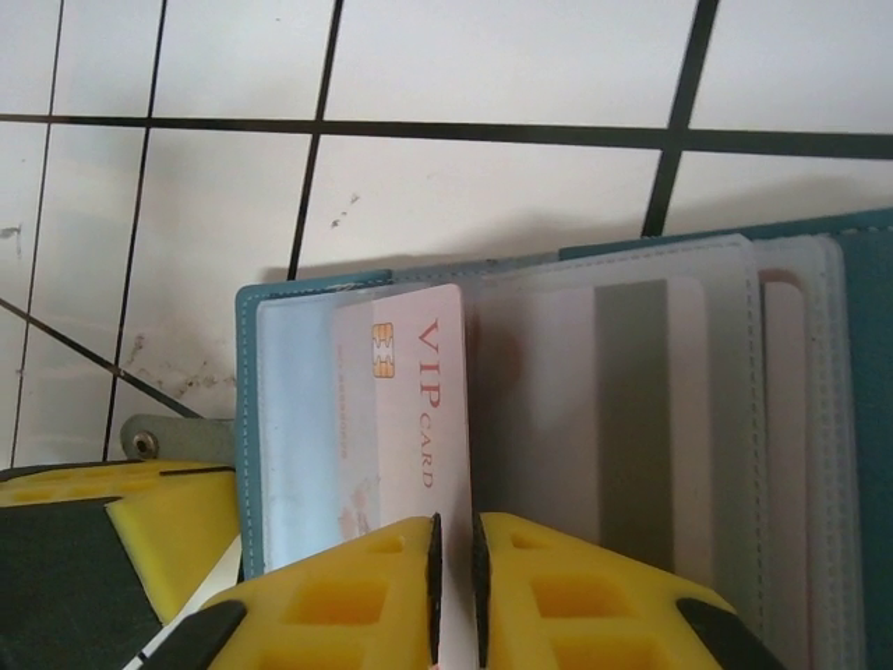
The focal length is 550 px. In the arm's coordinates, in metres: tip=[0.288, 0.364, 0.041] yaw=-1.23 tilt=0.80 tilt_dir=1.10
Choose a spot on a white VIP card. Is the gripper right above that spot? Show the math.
White VIP card: pixel (403, 405)
Spot straight below the gripper: (458, 544)
Error right in the picture ≈ -0.012 m
Error up in the picture ≈ 0.023 m
Picture right, in the arm's axes = (cos(yaw), sin(yaw)) = (cos(-1.23), sin(-1.23)) = (0.334, -0.942)
Picture up, in the arm's axes = (-sin(yaw), cos(yaw)) = (0.942, 0.334)
Move = error right × picture right + error up × picture up = -0.012 × (0.334, -0.942) + 0.023 × (0.942, 0.334) = (0.018, 0.019) m
New position = tip + move = (0.288, 0.364) + (0.018, 0.019) = (0.306, 0.383) m
Length of the move = √(0.018² + 0.019²) = 0.026 m
Lined up (within 0.02 m)? 0.026 ≥ 0.02, so no
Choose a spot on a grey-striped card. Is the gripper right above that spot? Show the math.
Grey-striped card: pixel (628, 405)
Spot straight below the gripper: (458, 544)
Error right in the picture ≈ 0.030 m
Error up in the picture ≈ 0.023 m
Picture right, in the arm's axes = (cos(yaw), sin(yaw)) = (cos(-1.23), sin(-1.23)) = (0.334, -0.942)
Picture up, in the arm's axes = (-sin(yaw), cos(yaw)) = (0.942, 0.334)
Move = error right × picture right + error up × picture up = 0.030 × (0.334, -0.942) + 0.023 × (0.942, 0.334) = (0.032, -0.021) m
New position = tip + move = (0.288, 0.364) + (0.032, -0.021) = (0.320, 0.343) m
Length of the move = √(0.032² + (-0.021)²) = 0.038 m
Lined up (within 0.02 m)? 0.038 ≥ 0.02, so no
